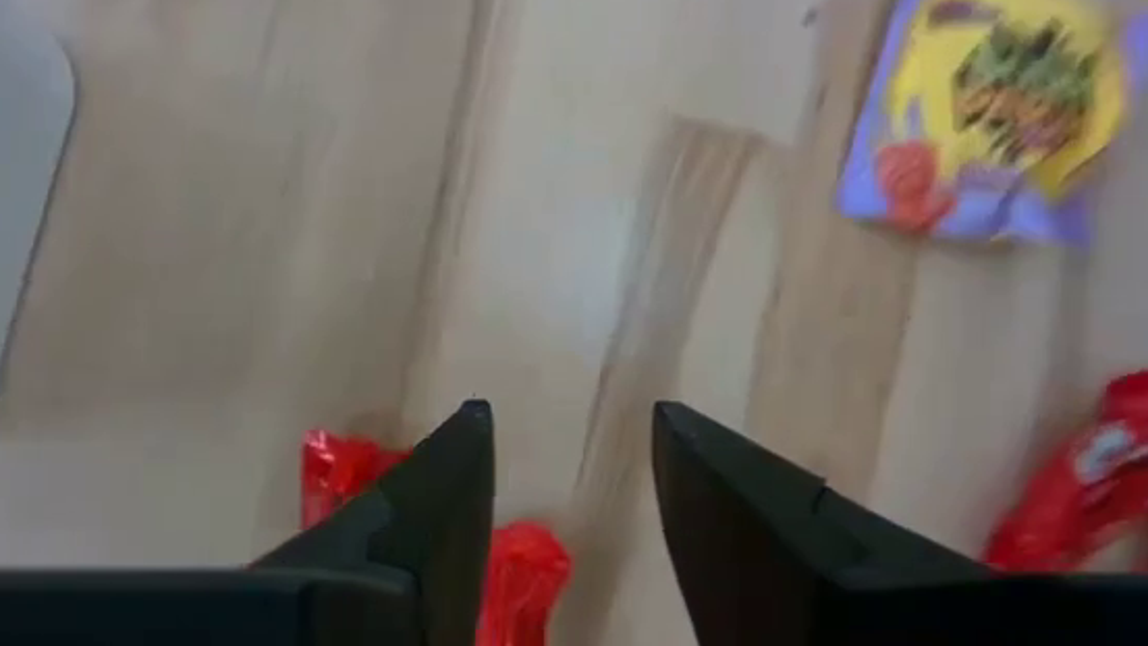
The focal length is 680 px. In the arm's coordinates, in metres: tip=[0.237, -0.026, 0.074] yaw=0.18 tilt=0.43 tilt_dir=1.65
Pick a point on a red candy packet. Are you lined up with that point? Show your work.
Red candy packet: at (345, 462)
Going straight down, the gripper lands at: (537, 400)
Error right in the image ≈ -0.053 m
Error up in the image ≈ -0.017 m
Image right, in the arm's axes = (cos(yaw), sin(yaw)) = (cos(0.18), sin(0.18)) = (0.984, 0.179)
Image up, in the arm's axes = (-sin(yaw), cos(yaw)) = (-0.179, 0.984)
Move = error right * image right + error up * image up = -0.053 * (0.984, 0.179) + (-0.017) * (-0.179, 0.984) = (-0.049, -0.026) m
Goal = tip + move = (0.237, -0.026) + (-0.049, -0.026) = (0.188, -0.052) m
Length of the move = sqrt((-0.049)^2 + (-0.026)^2) = 0.055 m
Lined up (within 0.02 m)? 0.055 >= 0.02, so no
